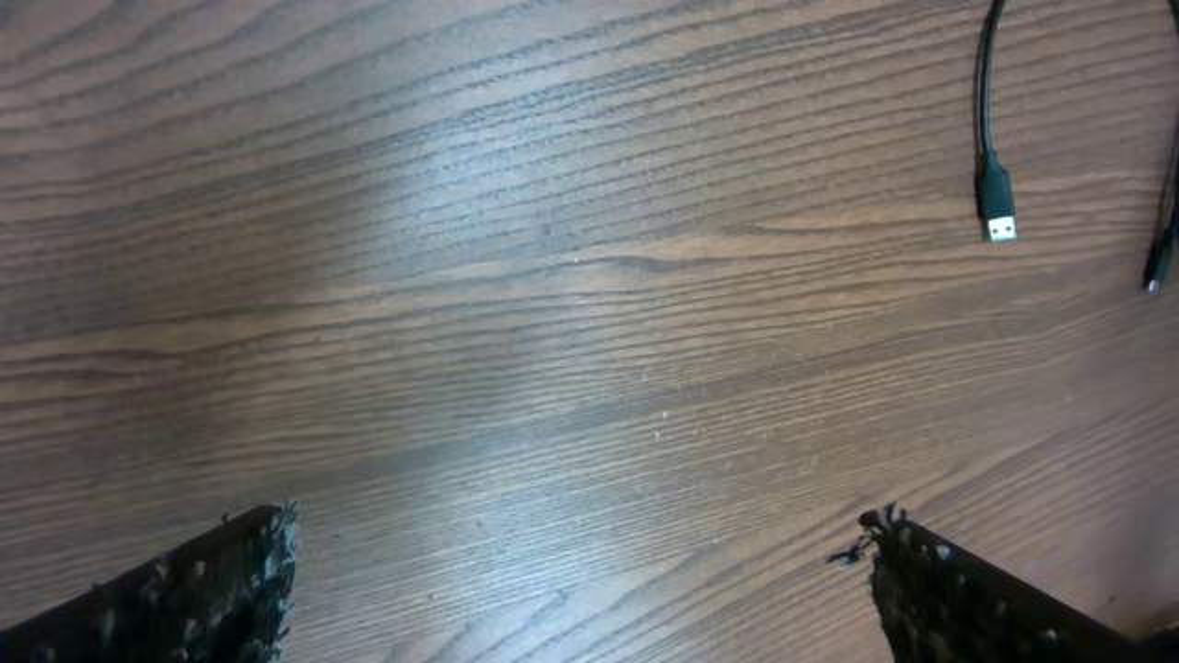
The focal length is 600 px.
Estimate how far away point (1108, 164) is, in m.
0.355
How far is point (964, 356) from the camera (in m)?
0.348
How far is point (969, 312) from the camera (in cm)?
34.3
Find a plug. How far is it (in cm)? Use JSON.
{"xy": [992, 181], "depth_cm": 32.2}
